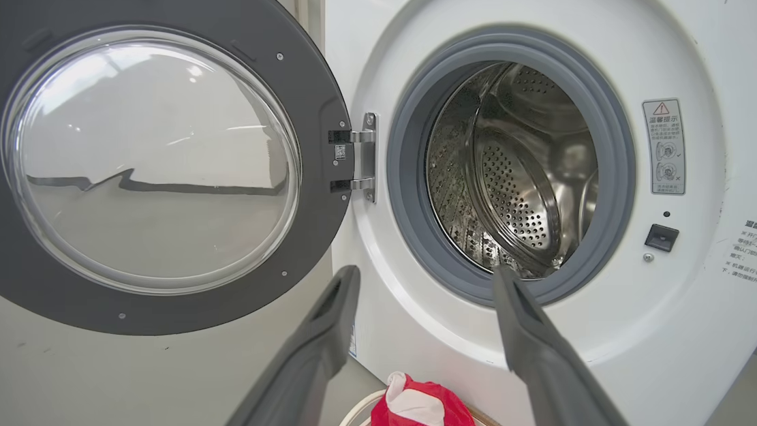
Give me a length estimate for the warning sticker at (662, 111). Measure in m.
about 0.083 metres
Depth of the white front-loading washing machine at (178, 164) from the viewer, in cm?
about 38.6 centimetres
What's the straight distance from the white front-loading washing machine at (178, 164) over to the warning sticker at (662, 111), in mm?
about 503 millimetres
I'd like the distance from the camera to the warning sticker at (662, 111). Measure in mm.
about 285 millimetres
